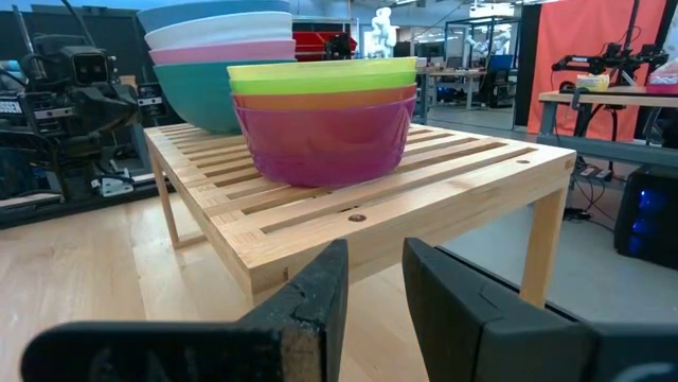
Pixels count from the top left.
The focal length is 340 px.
* **the white bowl at pixel column 250, row 27 distance (gripper tips) (m):** 0.271
* **EE-frame vertical error the pink bowl at pixel column 316, row 148 (m; use signs: + is down):** -0.013
* **finger alignment to the teal bowl at pixel column 194, row 83 (m; use signs: + is left and down):** 0.146, -0.041
* **the pink bowl at pixel column 316, row 148 L/R of the gripper:** left
* **remaining stroke from fingertips to the teal bowl at pixel column 194, row 83 (m):** 0.234
